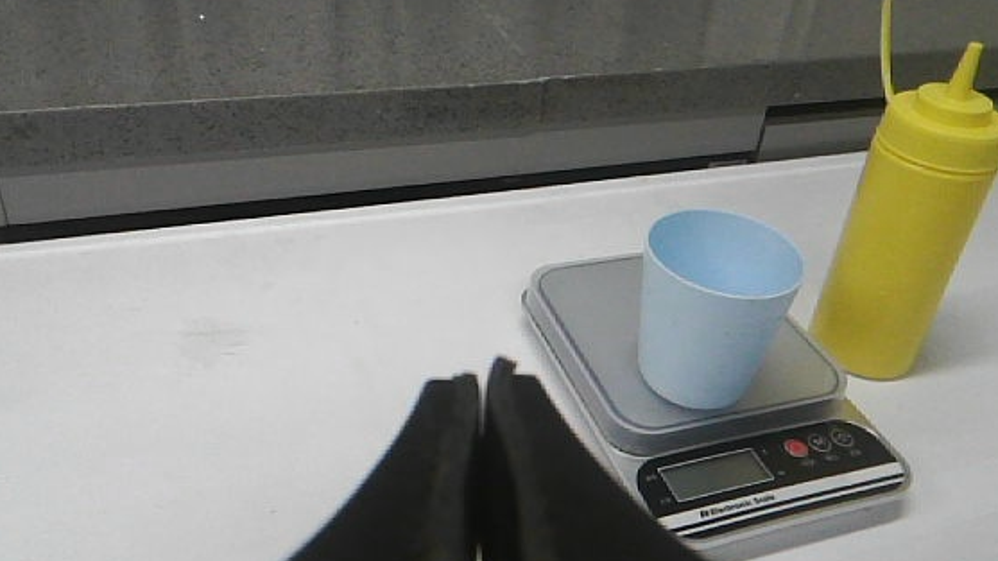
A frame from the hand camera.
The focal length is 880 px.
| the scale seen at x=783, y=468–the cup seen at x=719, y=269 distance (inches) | 4.1 |
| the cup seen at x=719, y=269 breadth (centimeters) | 6.4 |
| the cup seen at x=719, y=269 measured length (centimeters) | 10.0 |
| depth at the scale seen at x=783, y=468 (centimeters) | 44.5 |
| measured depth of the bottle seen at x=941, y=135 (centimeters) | 45.5 |
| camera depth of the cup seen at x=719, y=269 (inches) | 18.3 |
